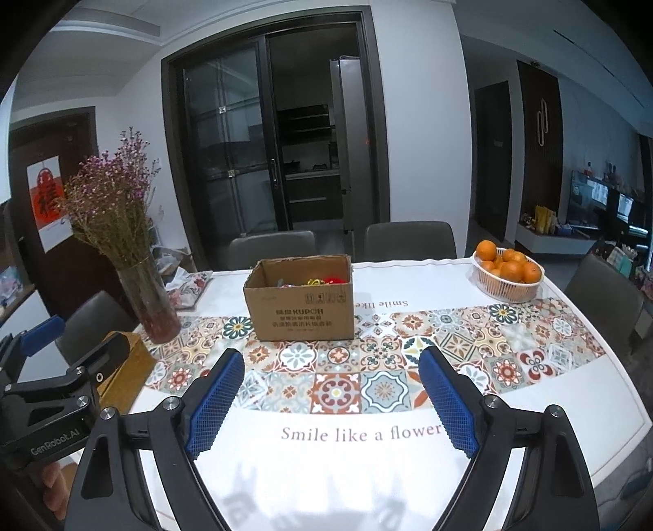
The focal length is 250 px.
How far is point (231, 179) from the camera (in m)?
1.649
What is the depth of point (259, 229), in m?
1.853
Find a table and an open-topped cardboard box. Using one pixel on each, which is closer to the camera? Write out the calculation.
Table: at (367, 470), depth ≈ 30.4 cm
Open-topped cardboard box: at (302, 311), depth ≈ 52.6 cm
Comparison: 30.4 < 52.6
Closer: table
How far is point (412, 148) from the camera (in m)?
1.363
